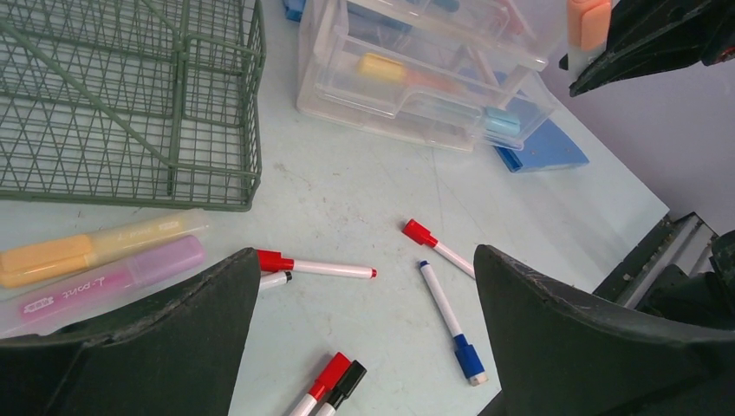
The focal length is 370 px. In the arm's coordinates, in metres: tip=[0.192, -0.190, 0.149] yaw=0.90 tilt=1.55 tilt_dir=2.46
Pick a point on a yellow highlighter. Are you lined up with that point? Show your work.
Yellow highlighter: at (36, 262)
Where the gripper would land, going straight down: (287, 357)
Offset right in the picture ≈ -0.156 m
Offset up in the picture ≈ 0.033 m
Picture right, in the arm's axes = (cos(yaw), sin(yaw)) = (cos(0.90), sin(0.90)) = (0.622, 0.783)
Picture up, in the arm's axes = (-sin(yaw), cos(yaw)) = (-0.783, 0.622)
Move = offset right × picture right + offset up × picture up = -0.156 × (0.622, 0.783) + 0.033 × (-0.783, 0.622) = (-0.123, -0.102) m
Goal = tip + move = (0.192, -0.190) + (-0.123, -0.102) = (0.069, -0.292) m
Distance to move = √((-0.123)² + (-0.102)²) = 0.160 m
Lined up (within 0.02 m)? 0.160 ≥ 0.02, so no
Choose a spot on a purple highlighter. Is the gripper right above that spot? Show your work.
Purple highlighter: at (42, 311)
Where the gripper would land, going straight down: (287, 357)
Offset right in the picture ≈ -0.142 m
Offset up in the picture ≈ 0.006 m
Picture right, in the arm's axes = (cos(yaw), sin(yaw)) = (cos(0.90), sin(0.90)) = (0.622, 0.783)
Picture up, in the arm's axes = (-sin(yaw), cos(yaw)) = (-0.783, 0.622)
Move = offset right × picture right + offset up × picture up = -0.142 × (0.622, 0.783) + 0.006 × (-0.783, 0.622) = (-0.093, -0.107) m
Goal = tip + move = (0.192, -0.190) + (-0.093, -0.107) = (0.099, -0.297) m
Distance to move = √((-0.093)² + (-0.107)²) = 0.142 m
Lined up (within 0.02 m)? 0.142 ≥ 0.02, so no
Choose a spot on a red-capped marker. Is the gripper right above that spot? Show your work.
Red-capped marker: at (274, 263)
Where the gripper would land, going straight down: (287, 357)
Offset right in the picture ≈ -0.020 m
Offset up in the picture ≈ 0.064 m
Picture right, in the arm's axes = (cos(yaw), sin(yaw)) = (cos(0.90), sin(0.90)) = (0.622, 0.783)
Picture up, in the arm's axes = (-sin(yaw), cos(yaw)) = (-0.783, 0.622)
Move = offset right × picture right + offset up × picture up = -0.020 × (0.622, 0.783) + 0.064 × (-0.783, 0.622) = (-0.063, 0.024) m
Goal = tip + move = (0.192, -0.190) + (-0.063, 0.024) = (0.129, -0.166) m
Distance to move = √((-0.063)² + 0.024²) = 0.067 m
Lined up (within 0.02 m)? 0.067 ≥ 0.02, so no
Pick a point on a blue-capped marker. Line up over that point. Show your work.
Blue-capped marker: at (465, 353)
Where the gripper would land, going straight down: (287, 357)
Offset right in the picture ≈ 0.143 m
Offset up in the picture ≈ 0.016 m
Picture right, in the arm's axes = (cos(yaw), sin(yaw)) = (cos(0.90), sin(0.90)) = (0.622, 0.783)
Picture up, in the arm's axes = (-sin(yaw), cos(yaw)) = (-0.783, 0.622)
Move = offset right × picture right + offset up × picture up = 0.143 × (0.622, 0.783) + 0.016 × (-0.783, 0.622) = (0.076, 0.122) m
Goal = tip + move = (0.192, -0.190) + (0.076, 0.122) = (0.268, -0.068) m
Distance to move = √(0.076² + 0.122²) = 0.144 m
Lined up before the move (within 0.02 m)? 0.144 ≥ 0.02, so no
